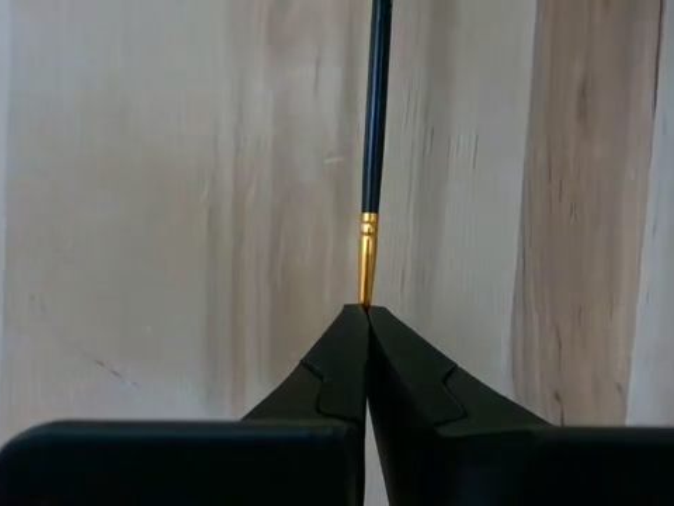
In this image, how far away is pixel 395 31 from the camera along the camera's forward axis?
0.405 ft

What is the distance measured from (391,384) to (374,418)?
0.017 m

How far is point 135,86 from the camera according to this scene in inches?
4.28

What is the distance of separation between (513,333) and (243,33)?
0.112 m

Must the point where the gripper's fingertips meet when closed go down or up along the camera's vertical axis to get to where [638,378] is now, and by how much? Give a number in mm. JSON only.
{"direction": "down", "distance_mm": 20}

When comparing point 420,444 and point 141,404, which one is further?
point 141,404

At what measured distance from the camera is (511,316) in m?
0.135

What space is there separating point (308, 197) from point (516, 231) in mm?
62

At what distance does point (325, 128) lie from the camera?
12.0 centimetres

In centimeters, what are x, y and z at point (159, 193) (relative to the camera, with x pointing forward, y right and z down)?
(11.1, -4.4, -1.5)

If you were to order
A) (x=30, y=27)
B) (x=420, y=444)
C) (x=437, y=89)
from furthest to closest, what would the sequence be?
1. (x=437, y=89)
2. (x=30, y=27)
3. (x=420, y=444)

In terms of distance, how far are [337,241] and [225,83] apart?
49mm

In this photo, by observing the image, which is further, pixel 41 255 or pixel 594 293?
pixel 594 293

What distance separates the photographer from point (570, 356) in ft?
0.459

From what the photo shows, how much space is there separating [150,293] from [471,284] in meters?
0.087

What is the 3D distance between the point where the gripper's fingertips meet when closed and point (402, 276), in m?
0.024

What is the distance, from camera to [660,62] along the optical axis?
5.64 inches

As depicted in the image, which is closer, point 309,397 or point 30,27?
point 309,397

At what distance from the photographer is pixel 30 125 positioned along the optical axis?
0.104 m

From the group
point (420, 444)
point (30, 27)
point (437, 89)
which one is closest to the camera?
point (420, 444)

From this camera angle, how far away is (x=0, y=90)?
102 mm

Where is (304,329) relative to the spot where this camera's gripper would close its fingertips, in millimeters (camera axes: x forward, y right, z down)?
(11, -16, 0)

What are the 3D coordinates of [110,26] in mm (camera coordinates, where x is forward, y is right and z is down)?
(107, -54, -54)

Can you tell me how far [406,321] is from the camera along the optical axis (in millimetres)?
127

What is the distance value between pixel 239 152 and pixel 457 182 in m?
0.060

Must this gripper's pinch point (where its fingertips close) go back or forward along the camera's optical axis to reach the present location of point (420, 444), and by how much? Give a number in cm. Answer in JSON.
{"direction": "back", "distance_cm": 4.6}

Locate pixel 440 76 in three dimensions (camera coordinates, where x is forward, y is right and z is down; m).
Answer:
(0.127, 0.029, -0.049)
